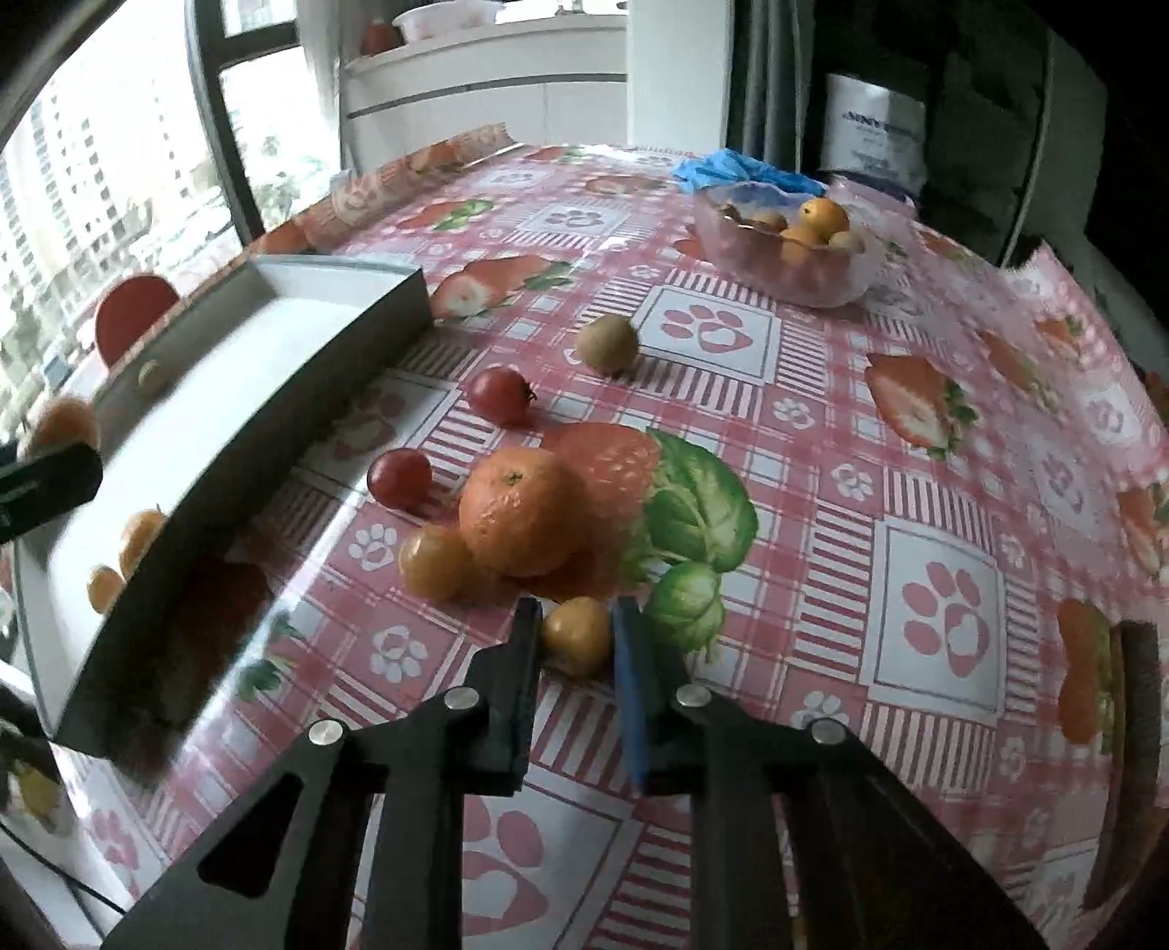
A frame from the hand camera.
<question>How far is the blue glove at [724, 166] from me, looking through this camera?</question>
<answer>34.8 cm, roughly.</answer>
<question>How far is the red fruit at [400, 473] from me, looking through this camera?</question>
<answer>14.7 cm, roughly.</answer>
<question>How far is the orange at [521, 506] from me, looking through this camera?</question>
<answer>11.9 cm, roughly.</answer>
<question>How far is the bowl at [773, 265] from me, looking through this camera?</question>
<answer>21.1 cm, roughly.</answer>
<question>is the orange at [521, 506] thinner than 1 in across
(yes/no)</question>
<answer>No</answer>
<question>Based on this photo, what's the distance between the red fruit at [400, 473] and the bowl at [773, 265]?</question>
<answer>Roughly 22.1 cm.</answer>
